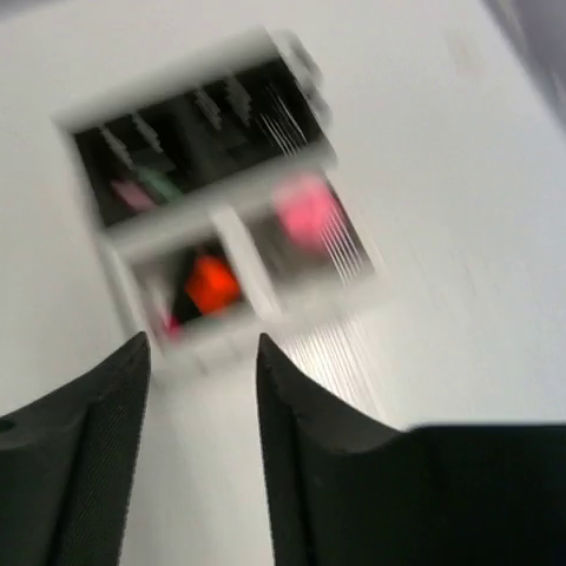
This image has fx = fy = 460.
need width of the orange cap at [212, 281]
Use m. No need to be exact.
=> 0.04
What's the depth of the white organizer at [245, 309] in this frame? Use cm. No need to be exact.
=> 35
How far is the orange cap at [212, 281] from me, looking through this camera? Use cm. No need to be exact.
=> 35
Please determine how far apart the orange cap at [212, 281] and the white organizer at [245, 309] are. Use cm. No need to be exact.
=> 3
